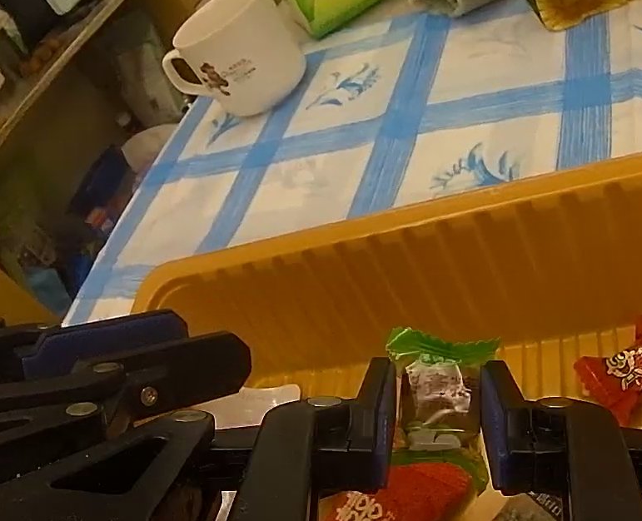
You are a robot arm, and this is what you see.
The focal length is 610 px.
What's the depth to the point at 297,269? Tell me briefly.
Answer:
I'd say 25.9 centimetres.
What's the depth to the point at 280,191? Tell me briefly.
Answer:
I'd say 40.7 centimetres.
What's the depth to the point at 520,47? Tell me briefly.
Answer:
I'd say 36.9 centimetres.
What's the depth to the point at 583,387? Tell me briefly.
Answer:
I'd say 21.9 centimetres.
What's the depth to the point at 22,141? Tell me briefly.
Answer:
I'd say 119.0 centimetres.
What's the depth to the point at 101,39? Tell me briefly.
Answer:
I'd say 119.5 centimetres.
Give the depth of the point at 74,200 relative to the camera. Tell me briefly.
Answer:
117.5 centimetres from the camera.
